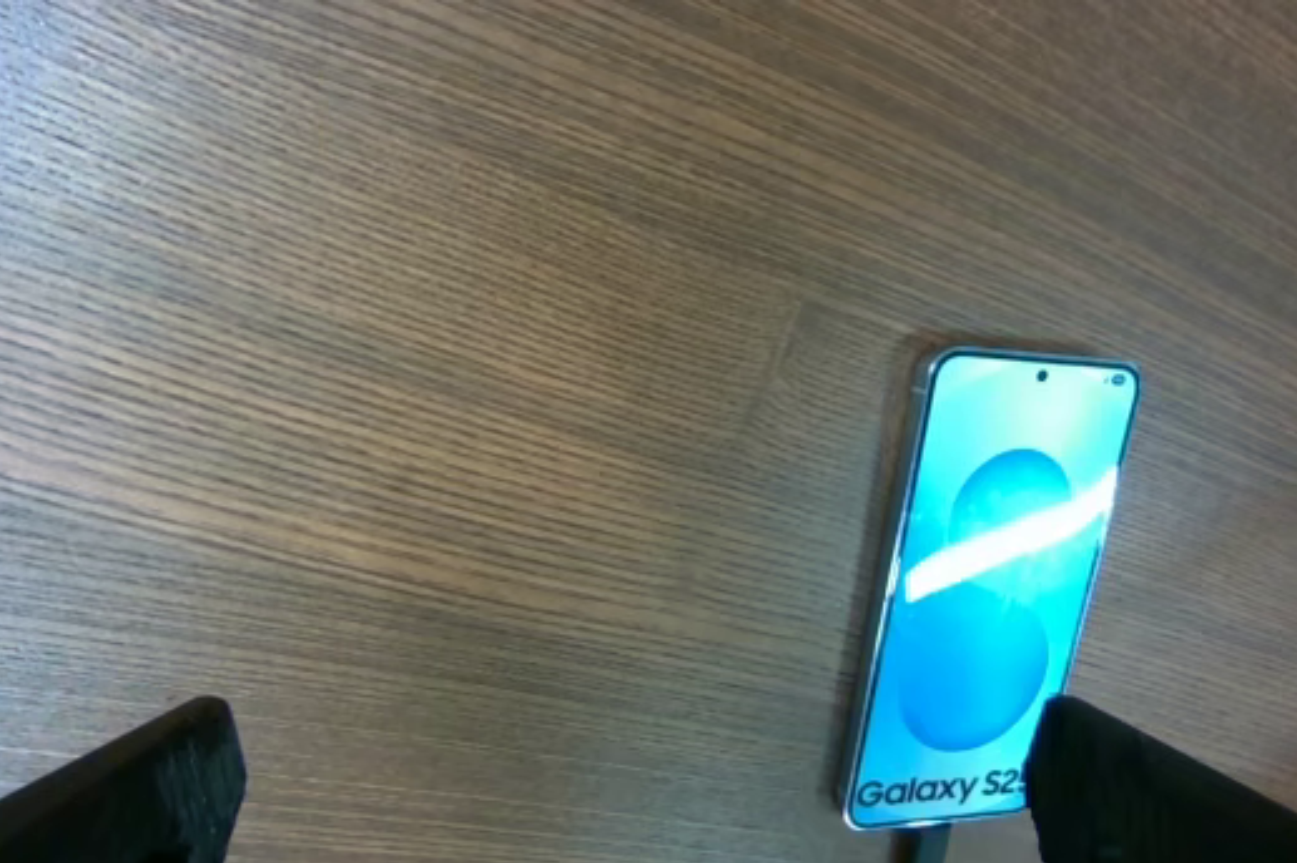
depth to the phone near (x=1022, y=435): 223 millimeters
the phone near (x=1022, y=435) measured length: 144 millimeters
